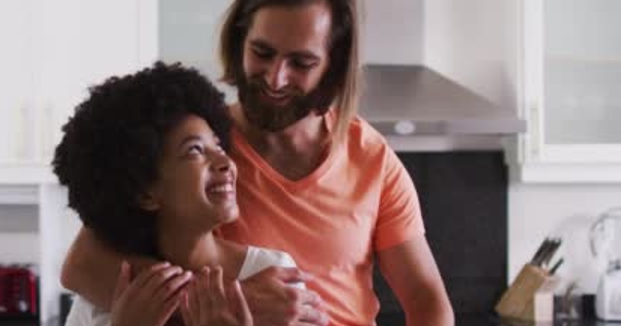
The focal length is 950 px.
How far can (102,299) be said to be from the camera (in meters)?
1.18

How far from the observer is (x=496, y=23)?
3.50m

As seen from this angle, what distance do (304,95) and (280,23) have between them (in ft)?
0.36

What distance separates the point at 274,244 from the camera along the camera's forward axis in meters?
1.35

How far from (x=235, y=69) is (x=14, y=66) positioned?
2055 mm

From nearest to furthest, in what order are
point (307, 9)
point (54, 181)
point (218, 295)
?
point (218, 295)
point (307, 9)
point (54, 181)

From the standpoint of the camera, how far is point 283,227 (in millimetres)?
1358

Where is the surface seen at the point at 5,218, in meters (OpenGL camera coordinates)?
(-1.18, -0.22, -3.64)

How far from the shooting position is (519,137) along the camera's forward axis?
332cm

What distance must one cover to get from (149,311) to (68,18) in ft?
7.69

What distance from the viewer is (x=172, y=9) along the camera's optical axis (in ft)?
10.8

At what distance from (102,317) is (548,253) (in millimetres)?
2456

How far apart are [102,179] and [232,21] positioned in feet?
1.16

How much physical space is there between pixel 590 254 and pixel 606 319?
0.35 metres

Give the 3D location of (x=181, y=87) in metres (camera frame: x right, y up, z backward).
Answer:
(-0.16, 0.09, -1.19)

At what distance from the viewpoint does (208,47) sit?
3289 mm

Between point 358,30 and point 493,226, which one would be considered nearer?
point 358,30

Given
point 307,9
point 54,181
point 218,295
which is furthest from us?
point 54,181

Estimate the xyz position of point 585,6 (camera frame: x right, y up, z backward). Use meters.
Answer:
(0.94, 0.54, -3.33)

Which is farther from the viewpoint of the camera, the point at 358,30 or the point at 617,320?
the point at 617,320

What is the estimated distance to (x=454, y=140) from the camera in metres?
3.62

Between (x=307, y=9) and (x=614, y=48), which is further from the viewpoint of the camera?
(x=614, y=48)

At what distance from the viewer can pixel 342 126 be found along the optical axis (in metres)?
1.41
